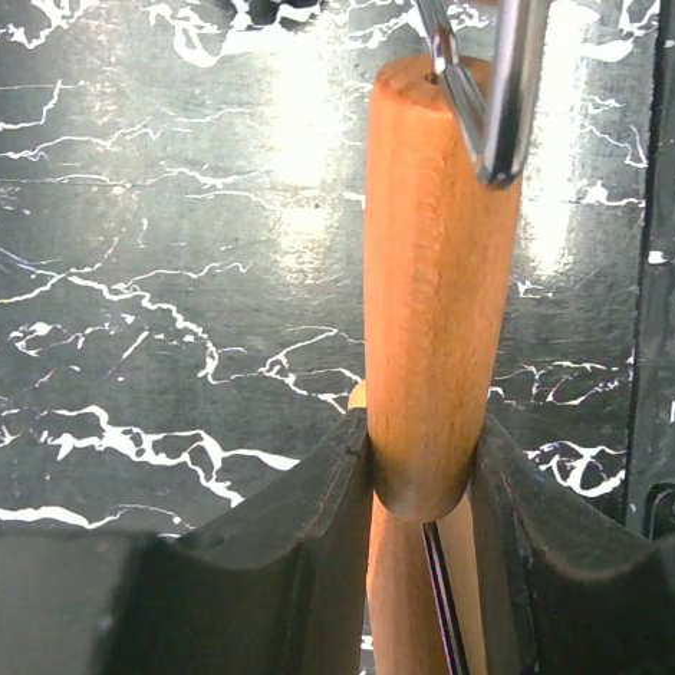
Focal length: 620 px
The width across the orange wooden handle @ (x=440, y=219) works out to 2.2cm.
